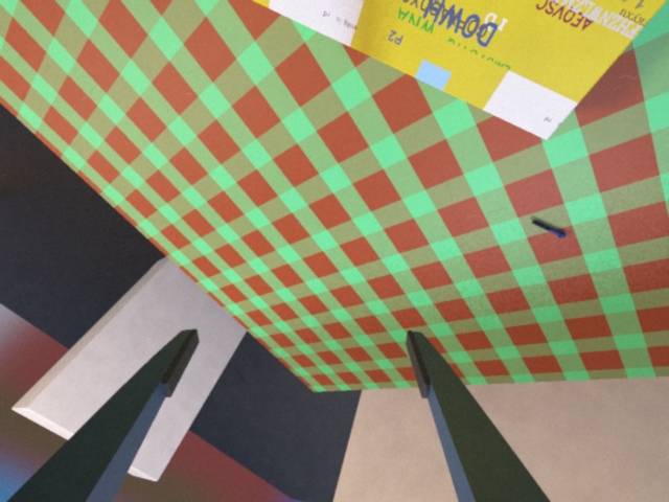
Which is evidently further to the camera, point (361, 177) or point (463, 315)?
point (463, 315)

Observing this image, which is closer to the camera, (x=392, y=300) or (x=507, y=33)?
(x=507, y=33)

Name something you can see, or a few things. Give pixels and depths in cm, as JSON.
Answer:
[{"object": "bolt", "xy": [550, 229], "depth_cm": 22.9}]

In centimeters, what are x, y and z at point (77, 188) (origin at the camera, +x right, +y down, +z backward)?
(-128.3, -31.1, -170.3)

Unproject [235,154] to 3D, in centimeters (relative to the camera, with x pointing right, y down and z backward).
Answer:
(-7.9, -7.7, -27.2)

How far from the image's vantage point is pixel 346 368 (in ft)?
1.453

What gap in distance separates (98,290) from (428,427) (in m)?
2.620

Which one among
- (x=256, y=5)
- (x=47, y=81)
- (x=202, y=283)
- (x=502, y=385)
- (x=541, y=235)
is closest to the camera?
(x=256, y=5)

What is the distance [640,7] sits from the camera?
0.129 metres

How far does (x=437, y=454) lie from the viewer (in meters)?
0.470

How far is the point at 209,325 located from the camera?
179.7cm

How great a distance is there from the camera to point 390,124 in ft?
0.720

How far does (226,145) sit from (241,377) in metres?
2.678

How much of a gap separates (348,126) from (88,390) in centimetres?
159.3

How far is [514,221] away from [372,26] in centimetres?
15.7

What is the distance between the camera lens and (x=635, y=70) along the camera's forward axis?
166 mm

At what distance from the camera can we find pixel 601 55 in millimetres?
141

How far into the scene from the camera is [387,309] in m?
0.340
